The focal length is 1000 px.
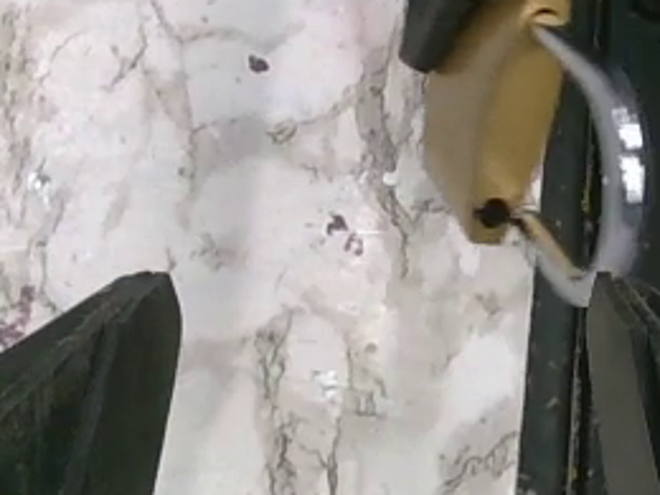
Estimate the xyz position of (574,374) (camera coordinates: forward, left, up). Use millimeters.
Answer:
(442, -110, -57)

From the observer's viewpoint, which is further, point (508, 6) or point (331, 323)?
point (331, 323)

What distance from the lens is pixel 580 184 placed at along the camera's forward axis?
0.469 meters

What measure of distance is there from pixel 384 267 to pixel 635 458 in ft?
1.013

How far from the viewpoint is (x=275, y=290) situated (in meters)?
0.415

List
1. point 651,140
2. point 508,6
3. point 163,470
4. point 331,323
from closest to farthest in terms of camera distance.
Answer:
point 508,6, point 163,470, point 331,323, point 651,140

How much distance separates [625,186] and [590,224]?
283mm

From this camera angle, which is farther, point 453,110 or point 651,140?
point 651,140

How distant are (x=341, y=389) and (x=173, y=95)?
5.58 inches

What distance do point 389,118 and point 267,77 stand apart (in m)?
0.057

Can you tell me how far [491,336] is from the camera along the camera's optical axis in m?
0.434

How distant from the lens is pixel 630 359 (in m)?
0.123

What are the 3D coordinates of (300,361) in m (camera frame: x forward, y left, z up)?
(0.410, 0.011, -0.046)

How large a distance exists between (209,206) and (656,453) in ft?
1.055

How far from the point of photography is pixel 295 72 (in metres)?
0.443

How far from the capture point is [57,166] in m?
0.406

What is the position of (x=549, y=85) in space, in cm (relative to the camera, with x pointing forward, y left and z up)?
(23.6, -5.3, 3.9)

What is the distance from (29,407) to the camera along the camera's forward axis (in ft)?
0.325

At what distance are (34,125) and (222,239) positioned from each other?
0.087 m

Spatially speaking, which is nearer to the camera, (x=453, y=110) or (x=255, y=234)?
(x=453, y=110)

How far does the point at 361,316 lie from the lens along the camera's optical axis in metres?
0.421

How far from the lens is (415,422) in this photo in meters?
0.415

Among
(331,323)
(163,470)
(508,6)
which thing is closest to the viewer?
(508,6)
